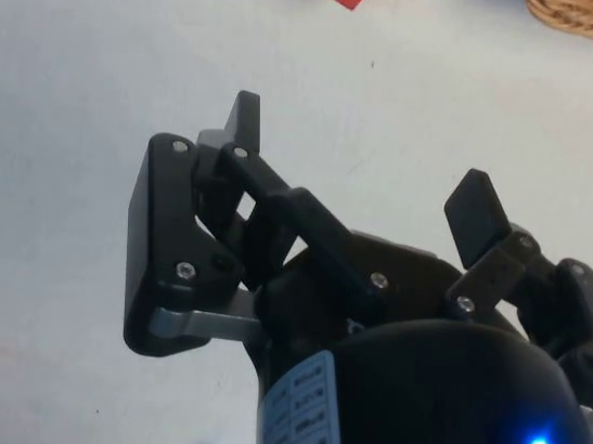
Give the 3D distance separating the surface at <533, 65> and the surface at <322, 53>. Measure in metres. Around 0.154 m.
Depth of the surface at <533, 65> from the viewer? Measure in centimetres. 48.6 cm or so.
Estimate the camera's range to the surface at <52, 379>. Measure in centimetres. Roughly 64.4 cm from the viewpoint.
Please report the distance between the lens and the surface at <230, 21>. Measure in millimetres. Close to 440 mm.
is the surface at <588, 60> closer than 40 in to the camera yes
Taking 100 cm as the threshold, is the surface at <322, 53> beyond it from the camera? no
